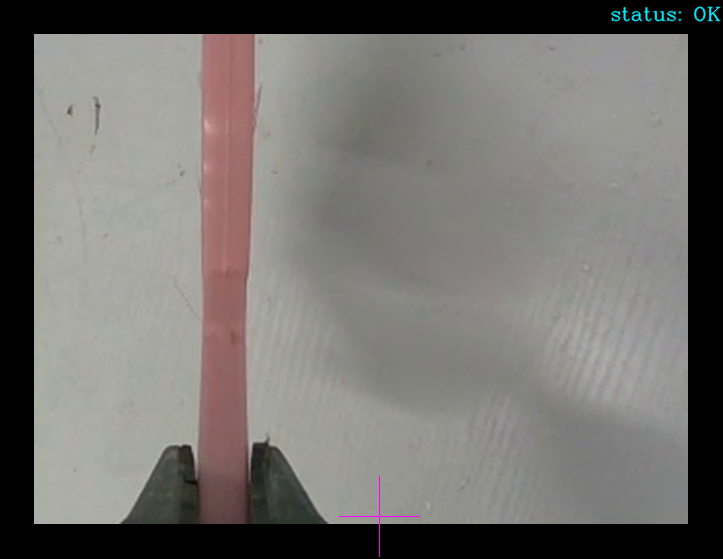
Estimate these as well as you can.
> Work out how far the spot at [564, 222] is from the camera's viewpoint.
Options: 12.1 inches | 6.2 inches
12.1 inches
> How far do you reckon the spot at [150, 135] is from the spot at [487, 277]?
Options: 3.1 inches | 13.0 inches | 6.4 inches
6.4 inches
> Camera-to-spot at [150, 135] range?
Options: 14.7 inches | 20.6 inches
14.7 inches
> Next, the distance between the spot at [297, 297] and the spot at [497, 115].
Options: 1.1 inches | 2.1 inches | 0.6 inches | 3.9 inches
3.9 inches
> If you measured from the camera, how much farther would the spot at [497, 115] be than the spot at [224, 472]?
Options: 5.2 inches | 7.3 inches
7.3 inches
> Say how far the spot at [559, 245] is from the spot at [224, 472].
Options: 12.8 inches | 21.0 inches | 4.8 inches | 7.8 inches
7.8 inches
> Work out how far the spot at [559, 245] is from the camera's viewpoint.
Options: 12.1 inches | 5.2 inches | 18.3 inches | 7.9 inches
12.1 inches
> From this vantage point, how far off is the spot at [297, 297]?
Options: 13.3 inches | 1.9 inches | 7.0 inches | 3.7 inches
13.3 inches
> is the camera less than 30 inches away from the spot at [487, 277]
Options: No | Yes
Yes
